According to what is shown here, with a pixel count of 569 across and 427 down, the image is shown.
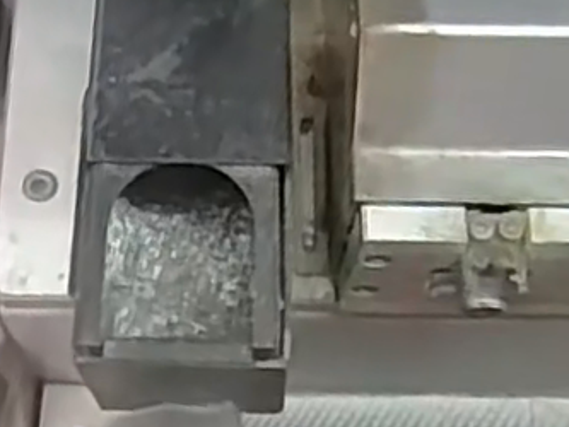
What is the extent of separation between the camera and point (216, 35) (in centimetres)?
29.0

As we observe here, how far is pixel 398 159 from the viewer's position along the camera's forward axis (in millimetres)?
284

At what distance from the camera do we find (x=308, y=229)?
34.1cm

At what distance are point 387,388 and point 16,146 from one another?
0.620 feet

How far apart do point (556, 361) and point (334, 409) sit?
0.09m

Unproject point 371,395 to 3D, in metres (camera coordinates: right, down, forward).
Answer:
(0.035, 0.074, 0.437)

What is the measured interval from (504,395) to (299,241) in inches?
6.03

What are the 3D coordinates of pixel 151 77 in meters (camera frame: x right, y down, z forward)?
(-0.036, -0.037, 0.284)

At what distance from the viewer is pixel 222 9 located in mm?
293

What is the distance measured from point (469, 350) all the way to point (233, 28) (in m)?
0.20

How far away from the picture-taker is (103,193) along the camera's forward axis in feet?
0.91

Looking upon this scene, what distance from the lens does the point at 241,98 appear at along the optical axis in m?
0.28

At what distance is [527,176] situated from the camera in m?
0.28

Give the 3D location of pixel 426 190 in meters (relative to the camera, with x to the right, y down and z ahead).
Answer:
(0.037, -0.006, 0.281)

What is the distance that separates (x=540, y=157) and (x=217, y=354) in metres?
0.10

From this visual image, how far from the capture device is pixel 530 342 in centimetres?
44.0

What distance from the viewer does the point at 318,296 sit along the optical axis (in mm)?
331

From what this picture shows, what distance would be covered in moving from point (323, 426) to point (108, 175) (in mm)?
192
